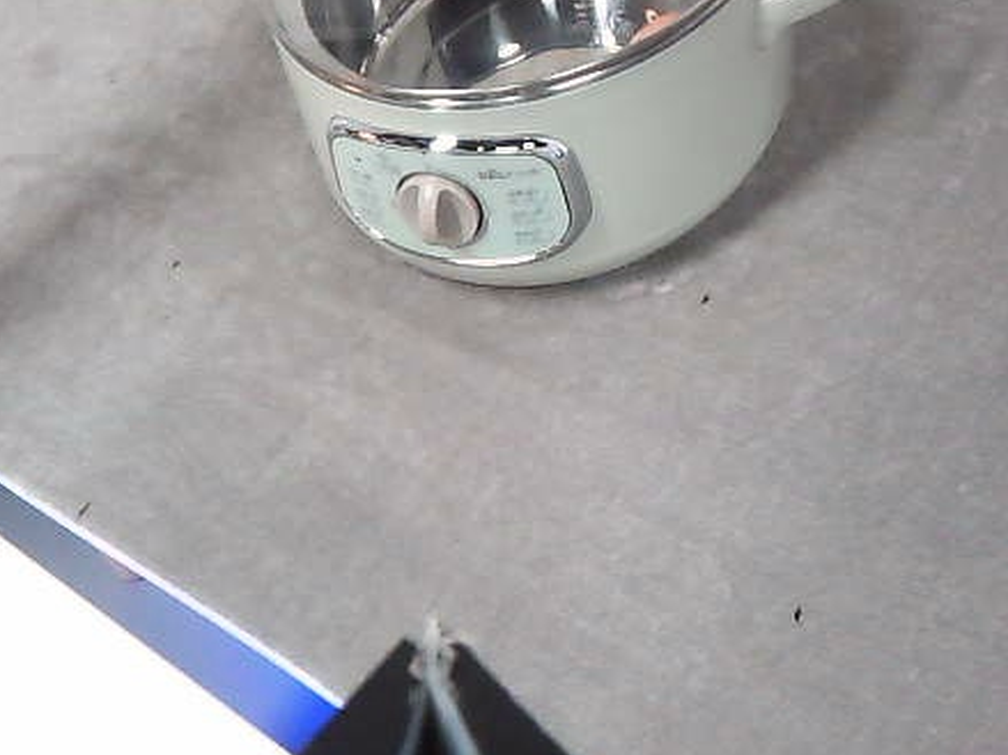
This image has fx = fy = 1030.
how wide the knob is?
Approximately 39 mm.
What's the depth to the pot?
It's 403 mm away.
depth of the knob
The depth is 441 mm.
